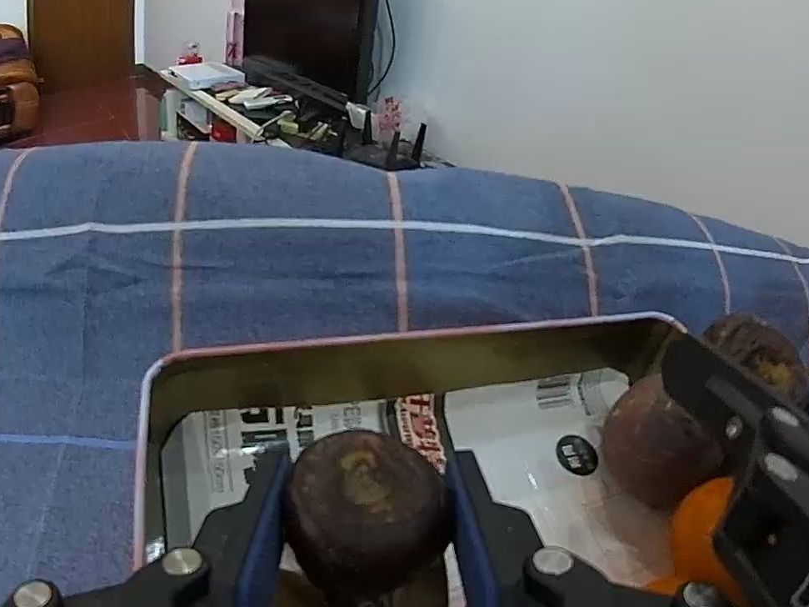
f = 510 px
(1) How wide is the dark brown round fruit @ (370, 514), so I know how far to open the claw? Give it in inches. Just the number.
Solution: 1.3
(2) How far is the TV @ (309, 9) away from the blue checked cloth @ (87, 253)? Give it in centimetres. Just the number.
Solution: 152.4
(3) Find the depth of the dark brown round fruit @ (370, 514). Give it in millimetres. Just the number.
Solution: 98
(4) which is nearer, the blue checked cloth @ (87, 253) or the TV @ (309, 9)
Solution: blue checked cloth
